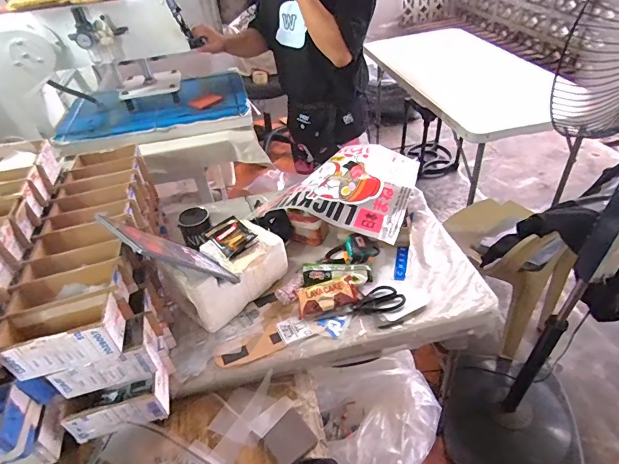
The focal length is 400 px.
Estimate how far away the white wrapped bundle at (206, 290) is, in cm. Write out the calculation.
Opposite edges: (184, 312), (276, 235)
Actual size across the line of sight ≈ 26.6 cm
Apparent size = √((276 - 184)² + (312 - 235)²) = 120 px
Depth = focal length × actual size / apparent size = 400 × 26.6 / 120 = 88.7 cm
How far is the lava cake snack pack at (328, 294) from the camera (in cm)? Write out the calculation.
Opposite edges: (298, 305), (357, 288)
Actual size across the line of sight ≈ 13.4 cm
Apparent size = √((357 - 298)² + (305 - 288)²) = 61 px
Depth = focal length × actual size / apparent size = 400 × 13.4 / 61 = 87.9 cm
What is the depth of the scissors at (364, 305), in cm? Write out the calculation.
Opposite edges: (322, 313), (402, 306)
Actual size across the line of sight ≈ 17.0 cm
Apparent size = √((402 - 322)² + (313 - 306)²) = 80 px
Depth = focal length × actual size / apparent size = 400 × 17.0 / 80 = 85.0 cm
